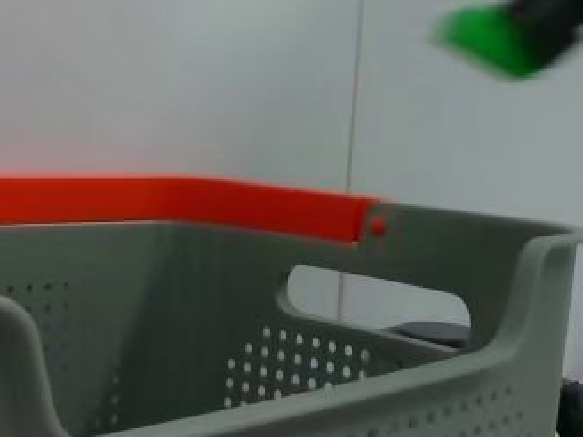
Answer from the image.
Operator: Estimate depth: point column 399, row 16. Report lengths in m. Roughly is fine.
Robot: 0.73
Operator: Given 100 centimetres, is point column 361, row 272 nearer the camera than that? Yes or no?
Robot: Yes.
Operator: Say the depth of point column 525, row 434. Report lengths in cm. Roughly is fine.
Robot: 39
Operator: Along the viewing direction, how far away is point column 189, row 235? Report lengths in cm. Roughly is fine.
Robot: 57
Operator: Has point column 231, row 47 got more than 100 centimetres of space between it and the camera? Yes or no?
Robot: No.
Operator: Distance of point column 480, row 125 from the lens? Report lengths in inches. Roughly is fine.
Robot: 33
